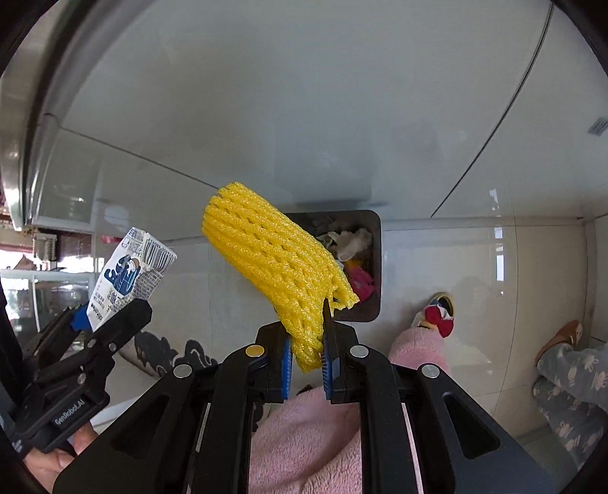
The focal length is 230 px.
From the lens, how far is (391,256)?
66.9 centimetres

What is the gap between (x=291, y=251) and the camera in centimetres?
10.2

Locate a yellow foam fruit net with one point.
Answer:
(274, 262)

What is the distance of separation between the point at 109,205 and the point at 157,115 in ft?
1.139

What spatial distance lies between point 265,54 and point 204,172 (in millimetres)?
196

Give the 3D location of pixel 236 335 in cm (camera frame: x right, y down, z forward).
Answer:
(-26.5, 34.0, 85.8)

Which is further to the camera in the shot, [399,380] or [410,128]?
[410,128]

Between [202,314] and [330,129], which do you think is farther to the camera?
[202,314]

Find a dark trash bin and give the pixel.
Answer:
(374, 266)

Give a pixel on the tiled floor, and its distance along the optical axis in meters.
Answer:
(494, 274), 0.547 meters

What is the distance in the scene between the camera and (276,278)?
0.094 metres

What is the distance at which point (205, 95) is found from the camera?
123 millimetres

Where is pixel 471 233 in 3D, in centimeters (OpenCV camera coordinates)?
(51.3, -5.1, 58.1)

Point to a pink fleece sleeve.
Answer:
(304, 436)

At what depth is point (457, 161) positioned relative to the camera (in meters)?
0.219

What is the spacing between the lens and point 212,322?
90.4 cm

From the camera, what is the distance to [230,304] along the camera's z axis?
2.846ft

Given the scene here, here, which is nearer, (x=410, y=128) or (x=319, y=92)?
(x=319, y=92)

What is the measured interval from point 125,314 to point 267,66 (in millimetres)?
206

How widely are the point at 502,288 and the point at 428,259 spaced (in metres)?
0.289

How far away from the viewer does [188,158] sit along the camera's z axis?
0.708 ft
